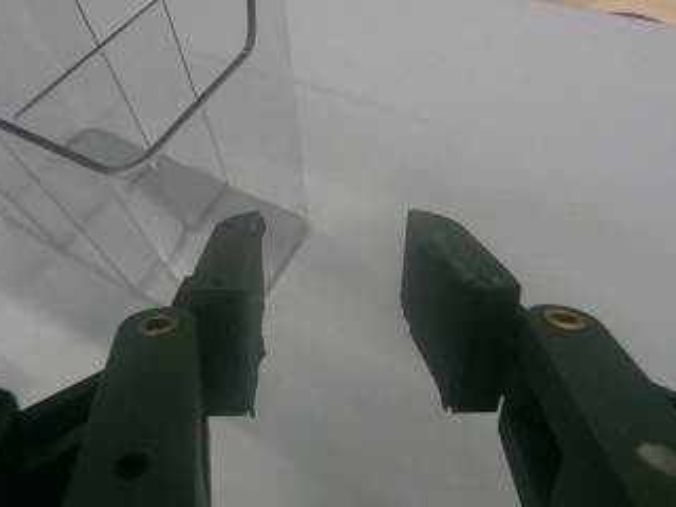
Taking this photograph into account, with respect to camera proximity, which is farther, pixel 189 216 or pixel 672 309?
pixel 672 309

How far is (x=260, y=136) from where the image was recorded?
0.390 ft

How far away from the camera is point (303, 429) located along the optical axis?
14.0 centimetres

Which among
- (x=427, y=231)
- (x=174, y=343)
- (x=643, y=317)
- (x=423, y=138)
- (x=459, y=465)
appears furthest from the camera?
(x=423, y=138)

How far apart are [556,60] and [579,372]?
213 millimetres

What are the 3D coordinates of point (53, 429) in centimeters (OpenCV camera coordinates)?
(-3.8, 2.4, 5.9)

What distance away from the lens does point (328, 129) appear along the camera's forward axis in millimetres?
209

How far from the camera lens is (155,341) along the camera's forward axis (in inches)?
2.60

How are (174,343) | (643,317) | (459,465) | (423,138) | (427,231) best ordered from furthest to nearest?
(423,138) > (643,317) > (459,465) > (427,231) > (174,343)

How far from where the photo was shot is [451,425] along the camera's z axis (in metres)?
0.141

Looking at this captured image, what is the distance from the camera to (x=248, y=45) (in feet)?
0.323

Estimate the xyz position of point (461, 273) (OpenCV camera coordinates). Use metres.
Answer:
(0.020, 0.003, 0.079)

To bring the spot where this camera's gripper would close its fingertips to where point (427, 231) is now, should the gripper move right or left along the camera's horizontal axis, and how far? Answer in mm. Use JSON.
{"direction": "right", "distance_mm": 18}

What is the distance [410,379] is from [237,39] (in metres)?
0.114

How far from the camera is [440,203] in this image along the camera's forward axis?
7.30 inches

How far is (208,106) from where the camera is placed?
3.66 inches

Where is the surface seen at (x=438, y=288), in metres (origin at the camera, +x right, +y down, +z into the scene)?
(0.018, 0.006, 0.086)

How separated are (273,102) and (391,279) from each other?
0.258 ft

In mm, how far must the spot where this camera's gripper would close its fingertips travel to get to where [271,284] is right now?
60

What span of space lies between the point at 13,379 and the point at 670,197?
0.817 ft

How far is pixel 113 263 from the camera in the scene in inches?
5.59

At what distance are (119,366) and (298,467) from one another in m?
0.090

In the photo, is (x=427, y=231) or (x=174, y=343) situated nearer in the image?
(x=174, y=343)

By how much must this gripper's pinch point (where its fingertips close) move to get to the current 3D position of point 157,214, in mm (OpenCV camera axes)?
(-39, -15, -15)

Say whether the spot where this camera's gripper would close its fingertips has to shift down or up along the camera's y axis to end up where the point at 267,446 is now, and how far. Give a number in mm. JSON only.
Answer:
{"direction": "down", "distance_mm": 52}

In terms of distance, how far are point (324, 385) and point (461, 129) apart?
0.128 metres

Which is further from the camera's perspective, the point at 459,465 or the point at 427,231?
the point at 459,465
